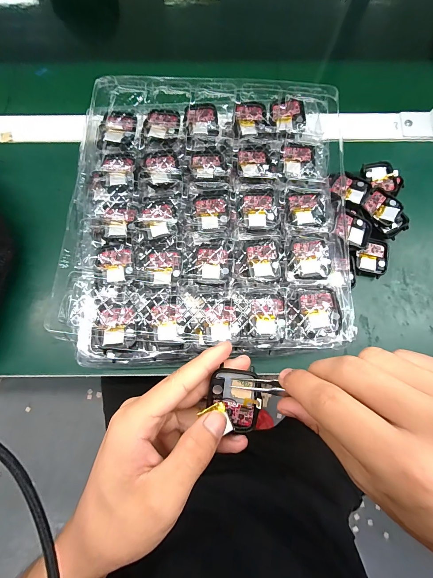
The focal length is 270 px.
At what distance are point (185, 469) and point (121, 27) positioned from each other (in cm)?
126.1

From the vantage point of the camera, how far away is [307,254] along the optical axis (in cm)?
27.5

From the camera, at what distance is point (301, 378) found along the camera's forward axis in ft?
0.534

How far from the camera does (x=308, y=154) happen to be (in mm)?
293

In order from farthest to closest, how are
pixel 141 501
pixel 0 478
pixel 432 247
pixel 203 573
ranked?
pixel 0 478 → pixel 432 247 → pixel 203 573 → pixel 141 501

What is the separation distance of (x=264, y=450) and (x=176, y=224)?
336 mm

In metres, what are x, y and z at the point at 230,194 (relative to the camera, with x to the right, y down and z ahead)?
(0.015, -0.097, 0.280)

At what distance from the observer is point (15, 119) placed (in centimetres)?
36.3

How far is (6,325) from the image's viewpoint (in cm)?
31.1

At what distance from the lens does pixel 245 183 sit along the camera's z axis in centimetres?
28.5

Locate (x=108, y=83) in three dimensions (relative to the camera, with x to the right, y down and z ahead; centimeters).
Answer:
(-12.0, -22.8, 30.2)

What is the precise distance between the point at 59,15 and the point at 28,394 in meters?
1.190

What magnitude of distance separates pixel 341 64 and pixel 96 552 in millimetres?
962

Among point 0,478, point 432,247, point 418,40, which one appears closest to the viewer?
point 432,247

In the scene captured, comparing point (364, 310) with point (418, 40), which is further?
point (418, 40)

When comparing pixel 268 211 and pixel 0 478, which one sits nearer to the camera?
pixel 268 211

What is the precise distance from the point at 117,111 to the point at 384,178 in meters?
0.324

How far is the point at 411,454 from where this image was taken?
11.3cm

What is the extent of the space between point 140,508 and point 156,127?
0.340 metres

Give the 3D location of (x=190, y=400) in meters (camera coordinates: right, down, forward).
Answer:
(-0.019, 0.081, 0.197)

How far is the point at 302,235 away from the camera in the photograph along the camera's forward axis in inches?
10.77

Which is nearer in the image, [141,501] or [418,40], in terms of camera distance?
[141,501]

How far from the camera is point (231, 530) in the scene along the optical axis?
285 mm
